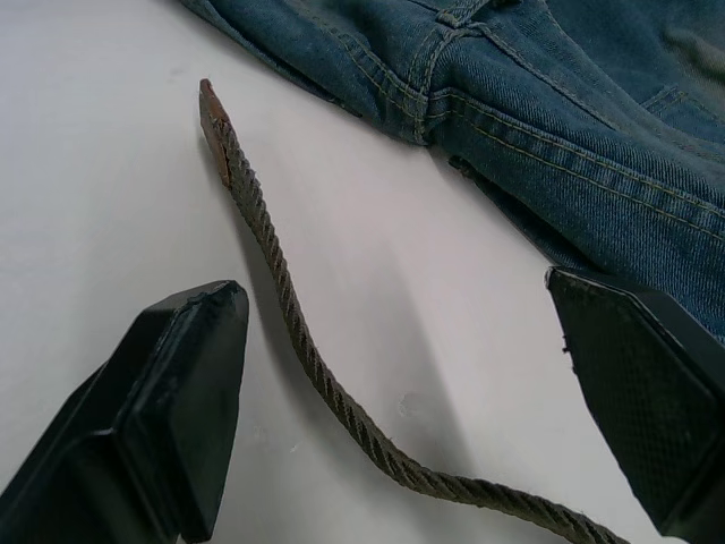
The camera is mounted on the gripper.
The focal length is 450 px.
Question: How far away from the viewer does the spot at pixel <600, 367> sit?
Answer: 8.0 centimetres

Question: How far does the spot at pixel <495, 43> lie from the point of view of this shot?
Answer: 20.1 centimetres

Question: Roughly how far is the spot at pixel <600, 367> from the spot at pixel <612, 93> in the actual scene?
Answer: 18.0 centimetres

Question: dist the spot at pixel <656, 511> to the spot at pixel <495, 43>?
Answer: 19.4 centimetres

Question: How far away does the spot at pixel <352, 190> sit from the point where this was shot?
Answer: 17.0 centimetres

Question: How far is the spot at pixel <259, 328> from me, looking through this camera?
Answer: 12.7 centimetres

